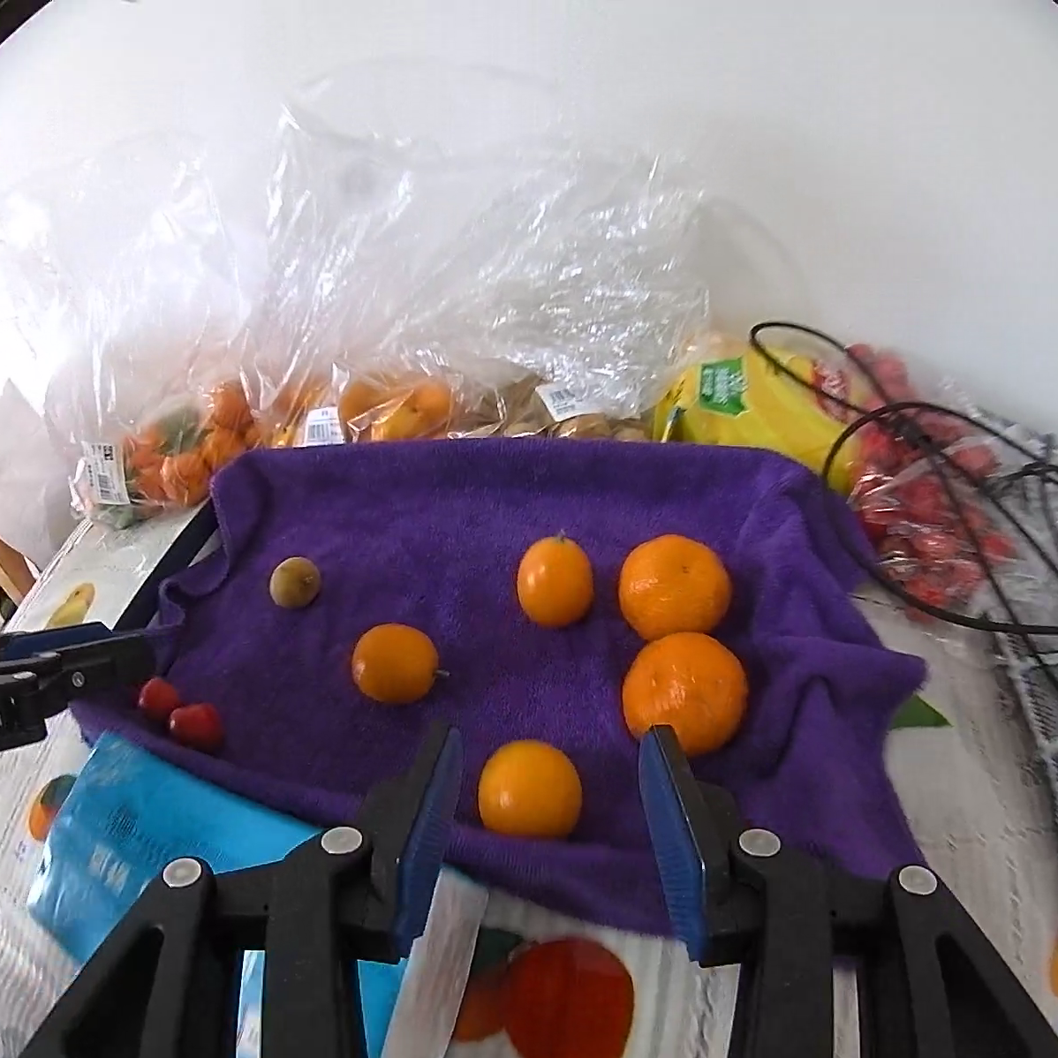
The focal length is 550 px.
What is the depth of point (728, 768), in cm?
17.8
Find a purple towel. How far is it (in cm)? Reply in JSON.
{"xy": [450, 494], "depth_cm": 30.0}
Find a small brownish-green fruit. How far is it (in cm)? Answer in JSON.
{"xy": [295, 582], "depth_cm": 25.0}
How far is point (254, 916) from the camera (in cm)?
6.2
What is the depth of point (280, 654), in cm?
24.0
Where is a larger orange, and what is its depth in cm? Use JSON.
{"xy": [683, 692], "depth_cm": 17.1}
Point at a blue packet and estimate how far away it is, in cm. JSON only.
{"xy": [132, 821], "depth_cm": 12.5}
